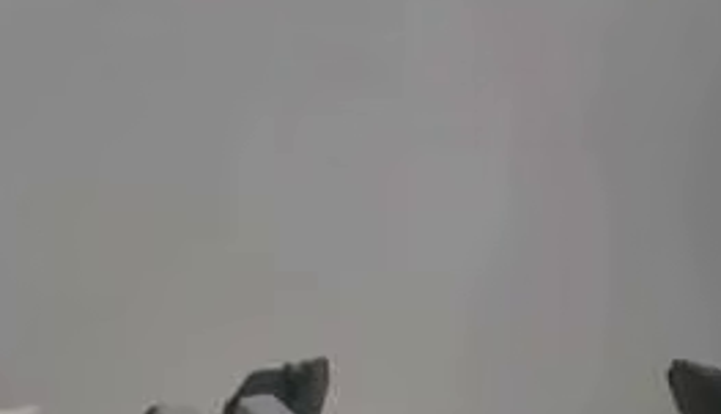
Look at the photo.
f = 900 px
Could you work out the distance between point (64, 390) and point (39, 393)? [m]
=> ~0.018 meters
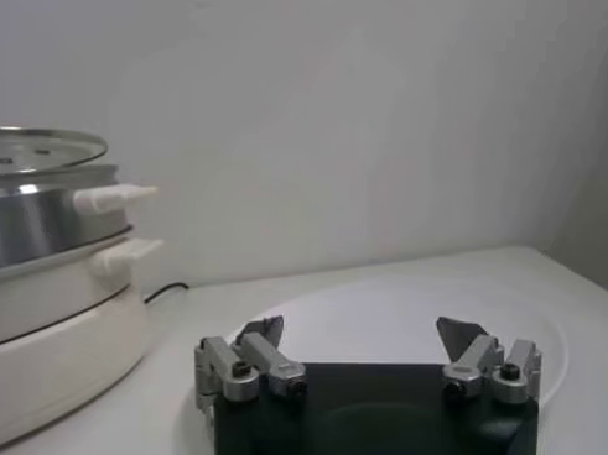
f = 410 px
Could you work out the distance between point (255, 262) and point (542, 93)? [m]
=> ~0.536 meters
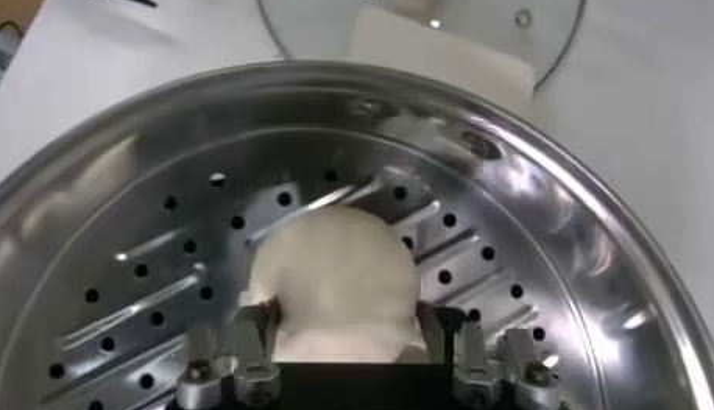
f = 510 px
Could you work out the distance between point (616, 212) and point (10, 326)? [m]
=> ~0.246 meters
